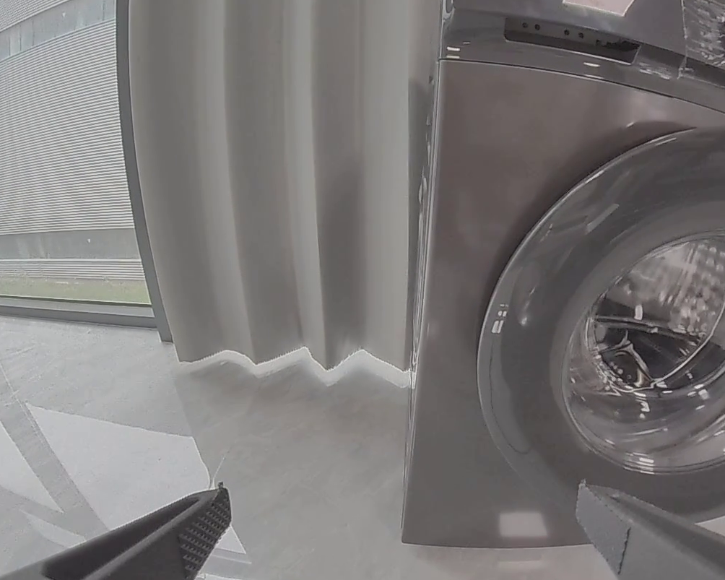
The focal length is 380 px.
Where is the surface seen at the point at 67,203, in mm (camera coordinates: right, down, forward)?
(-1057, -314, 1145)

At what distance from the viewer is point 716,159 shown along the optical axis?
261 mm

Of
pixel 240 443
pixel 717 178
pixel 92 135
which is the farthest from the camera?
pixel 92 135

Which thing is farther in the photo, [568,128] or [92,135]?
[92,135]

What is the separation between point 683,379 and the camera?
408mm

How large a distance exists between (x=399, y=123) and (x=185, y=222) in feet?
1.915

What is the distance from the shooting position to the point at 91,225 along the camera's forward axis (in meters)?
1.175

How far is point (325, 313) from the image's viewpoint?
3.154 ft

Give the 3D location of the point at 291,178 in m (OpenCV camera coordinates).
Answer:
(-0.169, -0.261, 0.865)

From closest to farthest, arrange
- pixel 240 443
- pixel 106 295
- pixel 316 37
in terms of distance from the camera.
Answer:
pixel 316 37
pixel 240 443
pixel 106 295

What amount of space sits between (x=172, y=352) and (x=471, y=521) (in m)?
1.019

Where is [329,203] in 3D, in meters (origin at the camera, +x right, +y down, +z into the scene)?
(-0.077, -0.198, 0.854)

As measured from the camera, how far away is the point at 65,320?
132.2 cm

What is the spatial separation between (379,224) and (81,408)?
0.949 m

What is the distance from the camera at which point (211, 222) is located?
0.926m

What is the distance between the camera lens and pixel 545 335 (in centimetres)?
33.9

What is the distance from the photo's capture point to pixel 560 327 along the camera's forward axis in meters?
0.338

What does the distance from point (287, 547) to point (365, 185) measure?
0.766m

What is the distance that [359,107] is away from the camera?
0.793 metres

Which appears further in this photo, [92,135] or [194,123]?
[92,135]

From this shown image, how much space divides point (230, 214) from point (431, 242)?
66.7cm

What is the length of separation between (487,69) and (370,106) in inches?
22.12

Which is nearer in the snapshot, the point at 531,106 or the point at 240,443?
the point at 531,106
